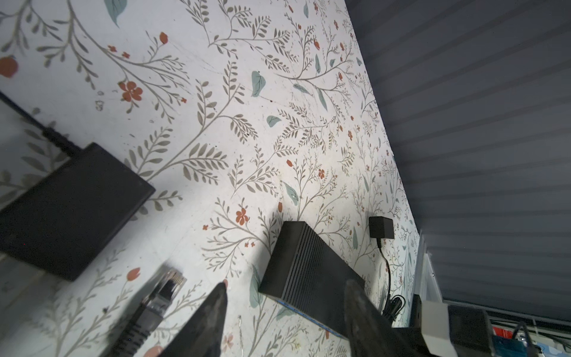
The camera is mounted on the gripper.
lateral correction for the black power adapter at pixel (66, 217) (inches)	3.6 to the left
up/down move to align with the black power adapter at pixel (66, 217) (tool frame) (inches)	1.4 up
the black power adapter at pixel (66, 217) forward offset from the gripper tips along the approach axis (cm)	0.9
